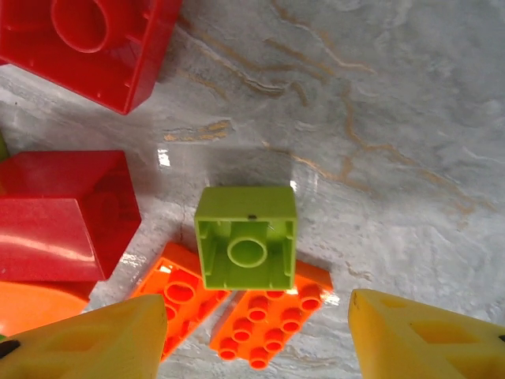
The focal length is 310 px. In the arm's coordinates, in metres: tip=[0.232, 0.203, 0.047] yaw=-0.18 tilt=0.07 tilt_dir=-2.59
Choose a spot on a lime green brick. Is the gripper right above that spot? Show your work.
Lime green brick: pixel (246, 225)
Spot straight below the gripper: (258, 269)
Gap right in the image ≈ -0.004 m
Gap up in the image ≈ 0.017 m
Image right, in the arm's axes = (cos(yaw), sin(yaw)) = (cos(-0.18), sin(-0.18)) = (0.984, -0.179)
Image up, in the arm's axes = (-sin(yaw), cos(yaw)) = (0.179, 0.984)
Move = gap right × image right + gap up × image up = -0.004 × (0.984, -0.179) + 0.017 × (0.179, 0.984) = (-0.001, 0.017) m
Target = tip + move = (0.232, 0.203) + (-0.001, 0.017) = (0.231, 0.220) m
Length of the move = √((-0.001)² + 0.017²) = 0.017 m
Lined up (within 0.02 m)? 0.017 < 0.02, so yes
